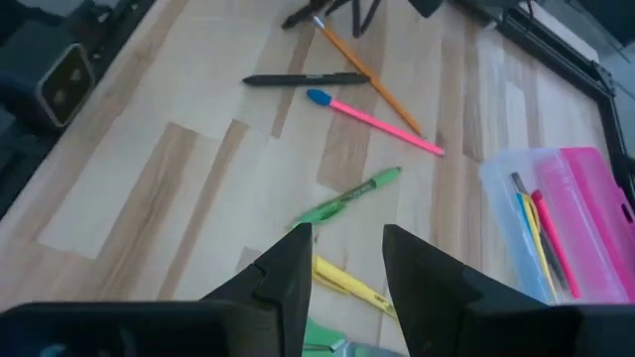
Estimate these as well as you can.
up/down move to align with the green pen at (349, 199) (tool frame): 2.5 inches down
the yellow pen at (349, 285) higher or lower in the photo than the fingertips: Lower
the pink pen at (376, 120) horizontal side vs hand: Right
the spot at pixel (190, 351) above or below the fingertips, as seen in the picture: Below
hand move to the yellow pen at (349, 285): 0.6 inches right, 4.6 inches down and 4.8 inches forward
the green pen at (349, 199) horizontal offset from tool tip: 0.7 inches right
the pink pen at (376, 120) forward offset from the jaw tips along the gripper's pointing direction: 9.8 inches
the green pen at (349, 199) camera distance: 11.7 inches
